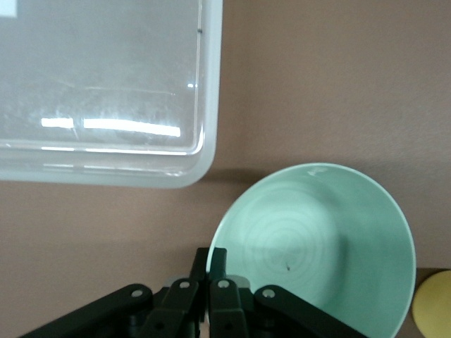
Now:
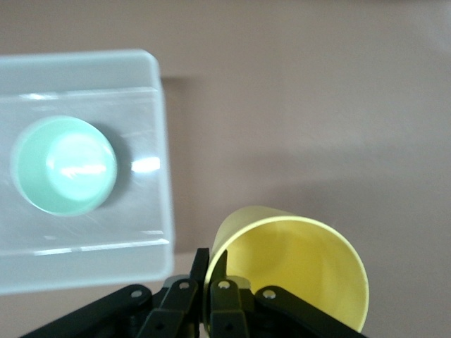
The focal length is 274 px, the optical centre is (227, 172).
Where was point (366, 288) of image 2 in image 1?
moved
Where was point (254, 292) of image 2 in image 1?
moved
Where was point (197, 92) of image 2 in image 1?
out of view
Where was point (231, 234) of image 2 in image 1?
moved
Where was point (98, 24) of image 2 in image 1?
out of view
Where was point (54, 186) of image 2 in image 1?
out of view
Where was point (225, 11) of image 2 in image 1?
out of view
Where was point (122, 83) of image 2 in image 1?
out of view
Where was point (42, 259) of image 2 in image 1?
out of view
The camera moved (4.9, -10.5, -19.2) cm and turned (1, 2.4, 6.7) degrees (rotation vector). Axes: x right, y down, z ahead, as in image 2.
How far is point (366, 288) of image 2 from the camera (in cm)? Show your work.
Match in image 1: it moved, so can't triangulate
Estimated depth ~ 13.7 cm
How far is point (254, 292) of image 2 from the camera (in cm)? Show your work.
Match in image 1: it moved, so can't triangulate
Estimated depth ~ 19.7 cm
